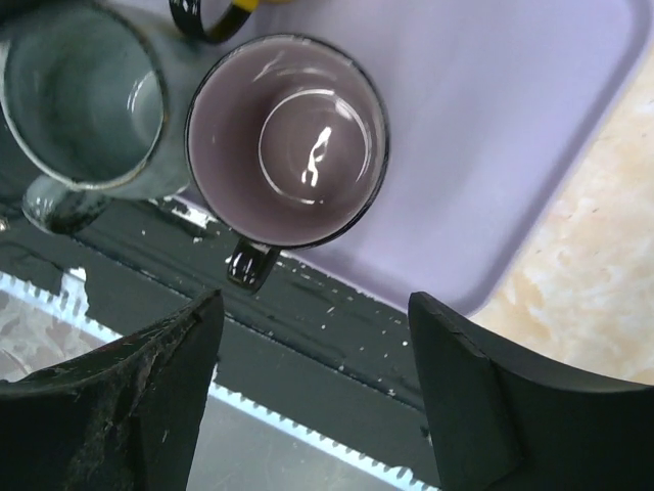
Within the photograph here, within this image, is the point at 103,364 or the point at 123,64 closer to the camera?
the point at 103,364

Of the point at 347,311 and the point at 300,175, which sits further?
the point at 347,311

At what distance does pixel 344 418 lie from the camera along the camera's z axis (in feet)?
0.94

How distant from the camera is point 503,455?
0.253ft

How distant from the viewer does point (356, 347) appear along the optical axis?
277mm

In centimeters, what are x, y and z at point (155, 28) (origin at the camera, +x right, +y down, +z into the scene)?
(-7.7, -9.9, 17.8)

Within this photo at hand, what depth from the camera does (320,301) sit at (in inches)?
10.77

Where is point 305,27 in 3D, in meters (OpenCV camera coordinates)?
(-0.013, -0.132, 0.236)

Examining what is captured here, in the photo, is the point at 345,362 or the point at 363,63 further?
the point at 345,362

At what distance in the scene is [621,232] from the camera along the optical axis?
0.24 metres

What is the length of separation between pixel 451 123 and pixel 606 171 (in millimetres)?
96

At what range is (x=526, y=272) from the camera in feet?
0.83

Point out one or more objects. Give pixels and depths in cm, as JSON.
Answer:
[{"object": "mauve cup", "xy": [286, 138], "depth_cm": 23.0}]

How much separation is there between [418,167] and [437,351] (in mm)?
154

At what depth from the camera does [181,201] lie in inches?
10.57

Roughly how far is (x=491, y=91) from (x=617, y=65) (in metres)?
0.07

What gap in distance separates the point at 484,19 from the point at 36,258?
0.34 meters

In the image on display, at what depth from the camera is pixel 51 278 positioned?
29.2 cm
